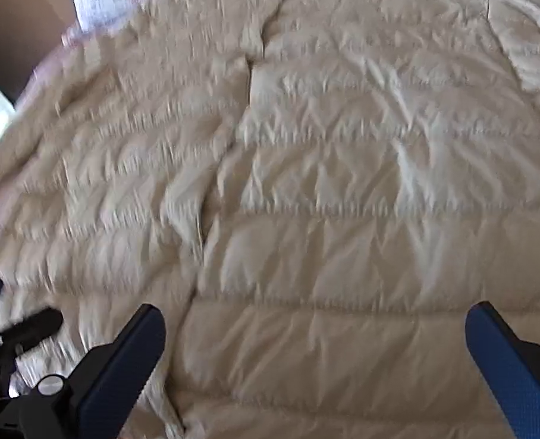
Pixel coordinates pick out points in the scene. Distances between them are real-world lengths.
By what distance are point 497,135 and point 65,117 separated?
408 mm

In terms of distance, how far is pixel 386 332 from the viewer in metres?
0.131

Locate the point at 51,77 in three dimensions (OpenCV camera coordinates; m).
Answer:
(-0.346, -0.212, 0.462)

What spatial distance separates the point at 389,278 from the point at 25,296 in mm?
270

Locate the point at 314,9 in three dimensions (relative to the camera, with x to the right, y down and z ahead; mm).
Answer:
(35, -187, 286)

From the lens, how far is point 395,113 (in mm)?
184

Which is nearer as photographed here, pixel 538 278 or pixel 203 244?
pixel 538 278

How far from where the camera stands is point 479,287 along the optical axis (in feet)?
0.413

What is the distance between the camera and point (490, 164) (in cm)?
14.8

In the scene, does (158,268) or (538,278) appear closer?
(538,278)

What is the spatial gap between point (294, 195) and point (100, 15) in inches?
23.85

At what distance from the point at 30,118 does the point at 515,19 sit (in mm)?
562

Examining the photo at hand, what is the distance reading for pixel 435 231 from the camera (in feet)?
0.474

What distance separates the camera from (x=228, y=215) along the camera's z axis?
0.599ft

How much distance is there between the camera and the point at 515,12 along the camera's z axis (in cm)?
20.3

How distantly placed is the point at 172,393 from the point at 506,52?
282 millimetres

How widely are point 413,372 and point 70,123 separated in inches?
15.10

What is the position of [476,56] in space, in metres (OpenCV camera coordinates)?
(0.131, -0.106, 0.192)

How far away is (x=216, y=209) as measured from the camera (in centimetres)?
18.7

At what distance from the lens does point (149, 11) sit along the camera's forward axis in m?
0.431

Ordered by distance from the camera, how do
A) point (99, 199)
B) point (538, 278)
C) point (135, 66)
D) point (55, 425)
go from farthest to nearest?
point (135, 66), point (99, 199), point (538, 278), point (55, 425)

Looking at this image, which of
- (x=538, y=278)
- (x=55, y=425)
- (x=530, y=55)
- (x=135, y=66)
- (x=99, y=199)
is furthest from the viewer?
(x=135, y=66)
